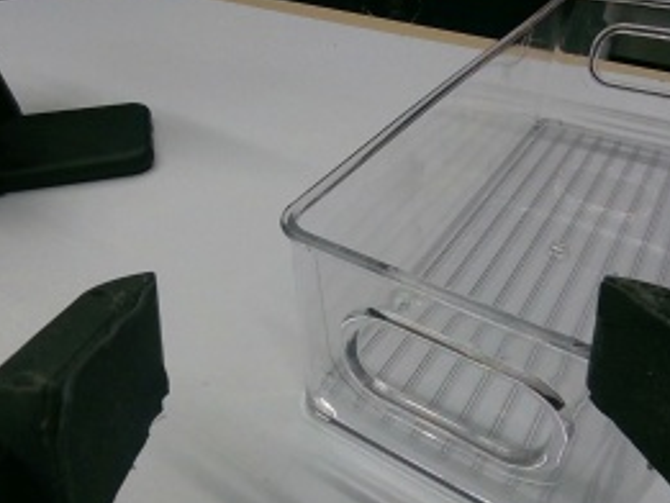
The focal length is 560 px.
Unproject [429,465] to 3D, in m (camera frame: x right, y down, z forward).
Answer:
(0.028, 0.062, 0.160)

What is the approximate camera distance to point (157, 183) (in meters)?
0.290

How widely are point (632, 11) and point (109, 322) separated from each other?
311mm

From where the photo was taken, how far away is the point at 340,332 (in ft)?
0.464

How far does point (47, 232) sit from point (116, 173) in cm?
5.2

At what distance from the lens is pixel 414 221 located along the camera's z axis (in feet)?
0.698

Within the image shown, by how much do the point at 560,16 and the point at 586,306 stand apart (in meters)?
0.164

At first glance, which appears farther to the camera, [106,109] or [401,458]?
[106,109]

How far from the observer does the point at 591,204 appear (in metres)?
0.270

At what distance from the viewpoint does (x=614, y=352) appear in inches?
3.48

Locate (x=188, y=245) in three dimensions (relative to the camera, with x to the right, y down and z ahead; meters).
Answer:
(-0.065, -0.003, 0.248)

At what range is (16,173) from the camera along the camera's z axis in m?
0.280

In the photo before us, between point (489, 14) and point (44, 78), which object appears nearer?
point (44, 78)

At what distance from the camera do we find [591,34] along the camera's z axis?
0.994 feet

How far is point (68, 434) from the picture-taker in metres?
0.062

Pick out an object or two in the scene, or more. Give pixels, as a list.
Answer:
- clear plastic bin (555, 257)

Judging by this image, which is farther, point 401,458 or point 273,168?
point 273,168
